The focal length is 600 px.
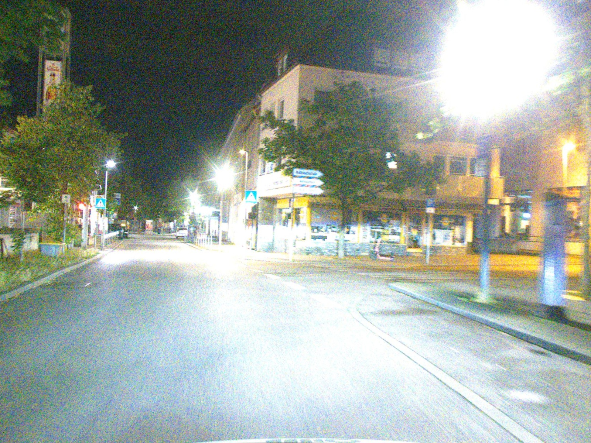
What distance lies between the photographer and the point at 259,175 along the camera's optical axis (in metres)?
38.9

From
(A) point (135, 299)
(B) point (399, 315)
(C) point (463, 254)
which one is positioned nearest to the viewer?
(B) point (399, 315)

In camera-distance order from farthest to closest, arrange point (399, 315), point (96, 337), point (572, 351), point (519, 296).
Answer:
point (519, 296)
point (399, 315)
point (96, 337)
point (572, 351)

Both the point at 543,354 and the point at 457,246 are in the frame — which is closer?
the point at 543,354

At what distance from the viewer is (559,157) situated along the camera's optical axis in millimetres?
38146

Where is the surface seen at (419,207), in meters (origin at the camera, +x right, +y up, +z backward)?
(6.82, 0.76, -32.94)

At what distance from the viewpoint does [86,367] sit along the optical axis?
6171 millimetres

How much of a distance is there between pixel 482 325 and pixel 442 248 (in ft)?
88.0

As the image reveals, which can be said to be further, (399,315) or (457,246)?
(457,246)

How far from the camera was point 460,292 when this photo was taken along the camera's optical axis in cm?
1255

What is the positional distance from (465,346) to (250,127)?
40479mm

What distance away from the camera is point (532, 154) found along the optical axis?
3994 centimetres

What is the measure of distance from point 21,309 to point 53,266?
7422mm

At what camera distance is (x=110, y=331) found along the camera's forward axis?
810 cm

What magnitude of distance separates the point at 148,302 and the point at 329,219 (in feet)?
74.4

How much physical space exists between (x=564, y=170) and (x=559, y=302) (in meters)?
29.2

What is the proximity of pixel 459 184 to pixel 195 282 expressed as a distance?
71.5ft

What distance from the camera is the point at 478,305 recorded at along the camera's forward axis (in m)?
10.5

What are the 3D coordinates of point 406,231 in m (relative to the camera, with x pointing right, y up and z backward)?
(6.43, -0.55, -34.56)

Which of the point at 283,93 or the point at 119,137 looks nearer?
the point at 119,137

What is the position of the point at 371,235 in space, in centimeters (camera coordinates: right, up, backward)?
(439, -76, -3448)

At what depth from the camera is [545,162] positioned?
3944 cm

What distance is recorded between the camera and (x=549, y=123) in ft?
49.1
